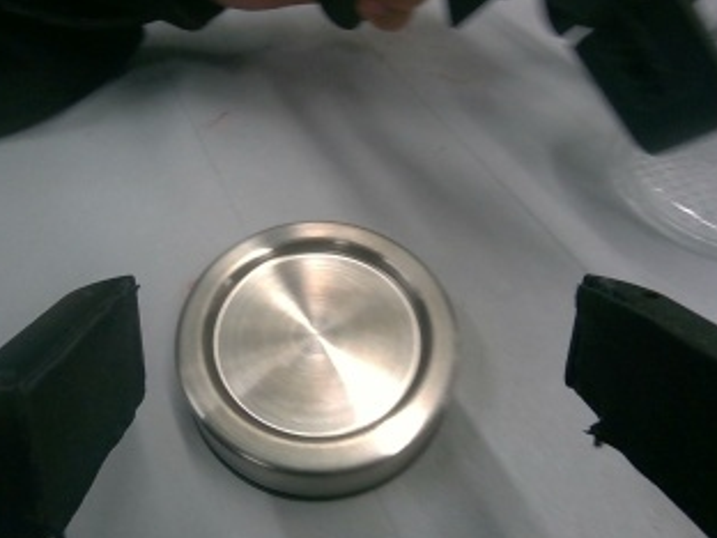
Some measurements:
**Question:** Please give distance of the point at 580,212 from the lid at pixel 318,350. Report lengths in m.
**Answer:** About 0.111 m.

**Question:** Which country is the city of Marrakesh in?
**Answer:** Marrakesh is in Morocco.

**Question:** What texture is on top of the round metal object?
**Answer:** It has a brushed finish of fine circular lines that catch the light in radiating streaks.

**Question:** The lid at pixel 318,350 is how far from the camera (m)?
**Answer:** I'd say 0.124 m.

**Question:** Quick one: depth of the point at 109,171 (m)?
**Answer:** Around 0.180 m.

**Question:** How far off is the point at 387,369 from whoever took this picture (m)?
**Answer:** It's roughly 0.122 m from the lens.

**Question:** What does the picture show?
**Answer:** A round, silvery metal lid-like object sits on a pale surface between two black gripper fingers, with part of a clear object at the right edge.

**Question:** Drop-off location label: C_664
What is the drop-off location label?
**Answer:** The drop-off location label is C_664.

